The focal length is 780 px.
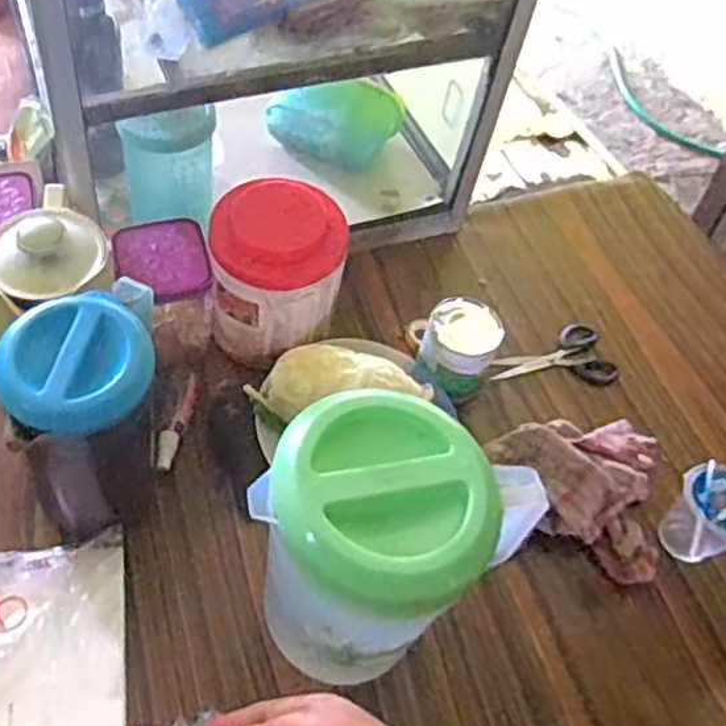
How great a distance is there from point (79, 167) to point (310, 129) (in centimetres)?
38.1

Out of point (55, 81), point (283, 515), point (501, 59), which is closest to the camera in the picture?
point (283, 515)

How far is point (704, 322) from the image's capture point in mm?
1018

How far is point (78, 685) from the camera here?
678 millimetres

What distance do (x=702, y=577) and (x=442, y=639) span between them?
0.27m

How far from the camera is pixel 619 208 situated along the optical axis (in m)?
1.12

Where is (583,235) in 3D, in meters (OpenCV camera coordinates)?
(0.284, -0.174, 1.089)

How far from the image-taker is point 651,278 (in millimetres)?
1038

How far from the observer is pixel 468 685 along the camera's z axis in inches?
29.63

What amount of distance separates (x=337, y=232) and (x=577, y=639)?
42.8 centimetres

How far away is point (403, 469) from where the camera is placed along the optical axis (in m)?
0.56

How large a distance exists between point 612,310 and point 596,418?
152 mm

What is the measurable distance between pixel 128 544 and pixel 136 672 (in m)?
0.11

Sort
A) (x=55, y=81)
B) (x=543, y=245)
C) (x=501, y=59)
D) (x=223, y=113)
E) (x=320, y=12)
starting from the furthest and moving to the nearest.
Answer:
(x=543, y=245), (x=223, y=113), (x=501, y=59), (x=320, y=12), (x=55, y=81)

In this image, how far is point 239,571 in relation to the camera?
76.9cm

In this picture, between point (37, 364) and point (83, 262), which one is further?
point (83, 262)

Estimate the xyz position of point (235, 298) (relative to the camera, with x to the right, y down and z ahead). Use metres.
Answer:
(-0.135, -0.069, 0.816)

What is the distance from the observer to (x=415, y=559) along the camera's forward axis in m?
0.55

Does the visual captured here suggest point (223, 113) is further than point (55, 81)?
Yes

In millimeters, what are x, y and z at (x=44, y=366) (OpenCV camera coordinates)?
(-248, 4, 586)

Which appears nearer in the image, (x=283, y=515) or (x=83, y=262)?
(x=283, y=515)

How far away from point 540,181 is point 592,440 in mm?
443

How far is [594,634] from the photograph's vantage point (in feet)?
2.59
